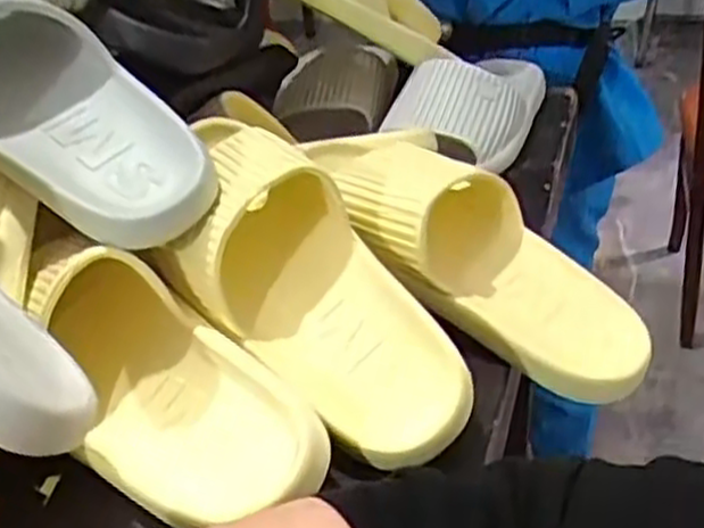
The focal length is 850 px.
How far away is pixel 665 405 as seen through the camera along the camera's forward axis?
1.739 meters

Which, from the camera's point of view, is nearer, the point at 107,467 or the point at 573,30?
the point at 107,467

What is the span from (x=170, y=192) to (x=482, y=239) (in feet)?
0.638

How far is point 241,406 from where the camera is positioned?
1.423 ft

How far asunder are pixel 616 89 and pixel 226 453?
648 millimetres

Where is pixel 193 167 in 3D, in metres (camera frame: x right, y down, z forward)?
(-0.085, -0.052, 0.466)

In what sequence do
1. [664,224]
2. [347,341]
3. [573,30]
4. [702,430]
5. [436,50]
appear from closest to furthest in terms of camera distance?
[347,341] → [436,50] → [573,30] → [702,430] → [664,224]

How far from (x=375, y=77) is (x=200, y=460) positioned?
18.82 inches

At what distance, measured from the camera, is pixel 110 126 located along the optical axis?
1.594 ft

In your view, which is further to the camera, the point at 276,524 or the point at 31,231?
the point at 31,231

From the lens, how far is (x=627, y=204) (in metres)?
2.428

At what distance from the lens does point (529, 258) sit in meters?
0.540

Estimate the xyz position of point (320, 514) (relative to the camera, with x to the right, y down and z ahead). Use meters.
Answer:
(-0.012, 0.093, 0.318)

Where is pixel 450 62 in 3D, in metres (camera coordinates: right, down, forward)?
(0.083, -0.169, 0.714)

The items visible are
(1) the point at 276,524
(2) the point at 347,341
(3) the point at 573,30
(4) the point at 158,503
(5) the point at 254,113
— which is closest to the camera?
(1) the point at 276,524

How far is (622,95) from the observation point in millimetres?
917

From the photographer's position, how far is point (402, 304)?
0.465 meters

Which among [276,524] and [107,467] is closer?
[276,524]

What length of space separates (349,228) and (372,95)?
34.8 cm

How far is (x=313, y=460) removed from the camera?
16.08 inches

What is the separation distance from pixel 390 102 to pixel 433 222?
1.247ft

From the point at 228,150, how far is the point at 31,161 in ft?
0.354

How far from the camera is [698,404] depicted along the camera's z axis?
5.771 feet
